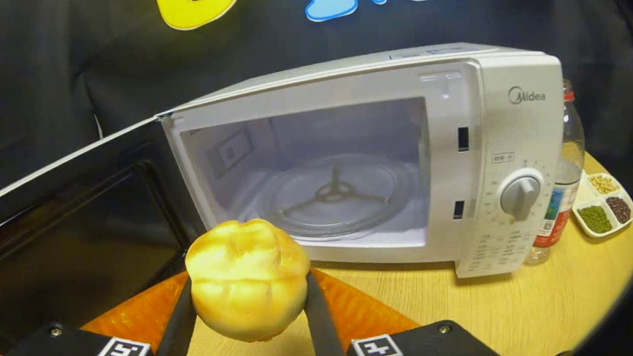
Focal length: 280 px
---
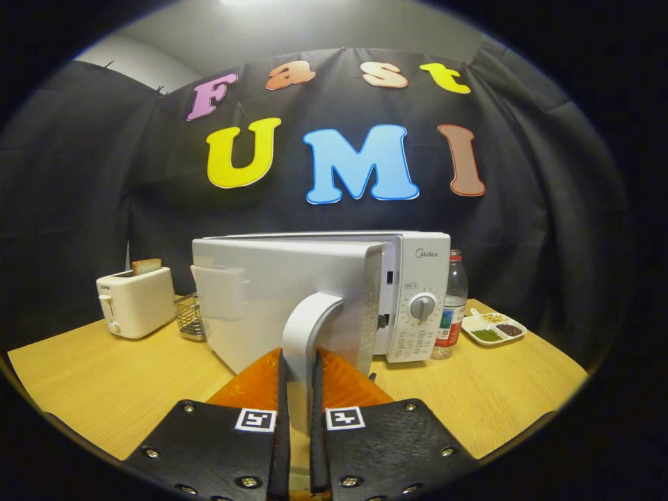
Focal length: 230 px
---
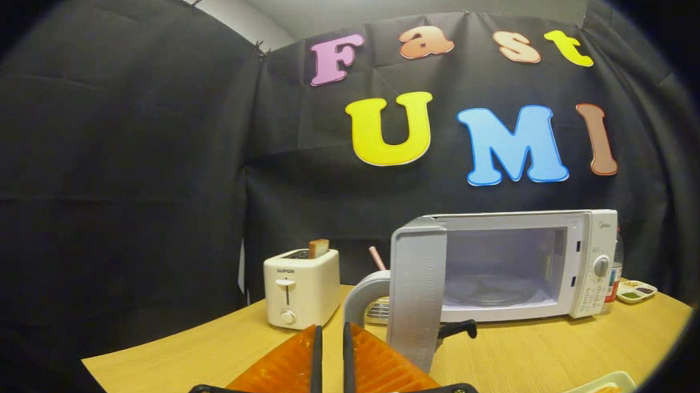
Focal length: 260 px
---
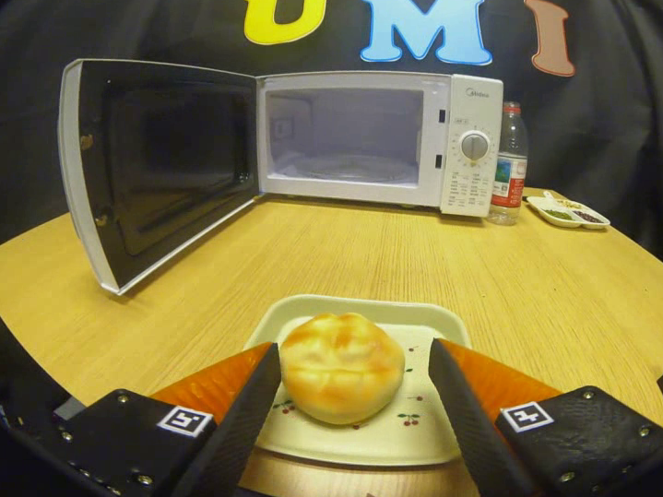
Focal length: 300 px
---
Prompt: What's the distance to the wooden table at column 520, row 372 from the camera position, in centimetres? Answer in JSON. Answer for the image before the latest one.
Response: {"result_cm": 21.5}

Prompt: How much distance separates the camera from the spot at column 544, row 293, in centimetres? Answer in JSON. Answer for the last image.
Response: {"result_cm": 25.0}

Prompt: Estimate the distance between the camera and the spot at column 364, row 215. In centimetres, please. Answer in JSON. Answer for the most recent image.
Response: {"result_cm": 46.2}

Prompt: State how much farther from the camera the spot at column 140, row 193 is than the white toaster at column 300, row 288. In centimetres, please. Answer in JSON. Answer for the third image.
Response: {"result_cm": 13.2}

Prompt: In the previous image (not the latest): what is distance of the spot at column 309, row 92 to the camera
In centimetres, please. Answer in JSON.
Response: {"result_cm": 100.3}

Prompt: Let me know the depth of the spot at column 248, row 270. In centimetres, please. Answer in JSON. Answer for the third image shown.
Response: {"result_cm": 96.2}

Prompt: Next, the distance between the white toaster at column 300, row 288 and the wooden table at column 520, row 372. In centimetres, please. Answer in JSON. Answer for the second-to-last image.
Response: {"result_cm": 41.9}

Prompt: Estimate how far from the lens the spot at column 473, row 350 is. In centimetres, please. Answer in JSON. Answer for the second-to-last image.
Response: {"result_cm": 30.5}

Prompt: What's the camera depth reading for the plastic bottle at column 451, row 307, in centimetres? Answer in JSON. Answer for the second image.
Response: {"result_cm": 31.9}

